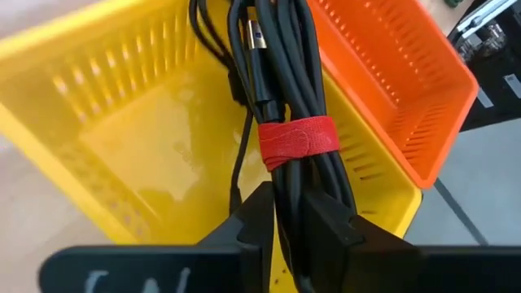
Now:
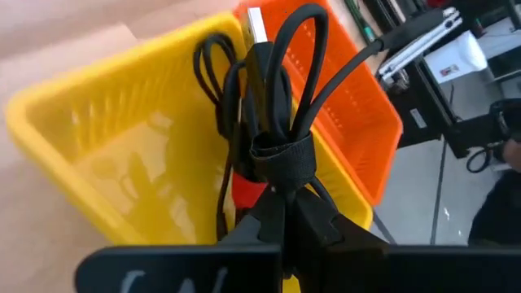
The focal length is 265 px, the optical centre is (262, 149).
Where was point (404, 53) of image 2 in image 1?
[496, 0]
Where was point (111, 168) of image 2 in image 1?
[121, 139]
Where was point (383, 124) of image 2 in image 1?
[450, 90]
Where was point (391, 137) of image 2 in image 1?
[459, 105]
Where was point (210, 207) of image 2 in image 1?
[225, 184]
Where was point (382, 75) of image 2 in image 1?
[461, 32]
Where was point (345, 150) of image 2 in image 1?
[397, 124]
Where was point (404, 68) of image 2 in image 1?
[496, 22]
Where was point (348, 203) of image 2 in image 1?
[386, 186]
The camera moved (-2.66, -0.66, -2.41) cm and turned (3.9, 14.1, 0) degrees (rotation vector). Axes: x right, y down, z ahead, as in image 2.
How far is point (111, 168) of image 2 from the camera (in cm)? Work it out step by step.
Match in image 1: (121, 139)
Lens distortion: small
With the camera's turn undone = (121, 139) rotated by (-3.9, -14.1, 0) degrees = (22, 157)
Parallax in x = 22 - 111 = -89 px
Pixels from centre = 22 - 262 = -240 px
Depth = (focal length × move right - pixels from centre × move ahead) / parallax = (265 × (-2.66) - (-240) × (-2.41)) / (-89) = (-704.9 - 578.4) / (-89) = -1283.3 / (-89) = 14.4 cm
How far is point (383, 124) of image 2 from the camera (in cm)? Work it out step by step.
Match in image 1: (450, 90)
Lens distortion: small
With the camera's turn undone = (450, 90) rotated by (-3.9, -14.1, 0) degrees = (364, 115)
Parallax in x = 364 - 383 = -19 px
Pixels from centre = 364 - 262 = 102 px
Depth = (focal length × move right - pixels from centre × move ahead) / parallax = (265 × (-2.66) - 102 × (-2.41)) / (-19) = (-704.9 - (-245.82)) / (-19) = -459.08 / (-19) = 24.2 cm
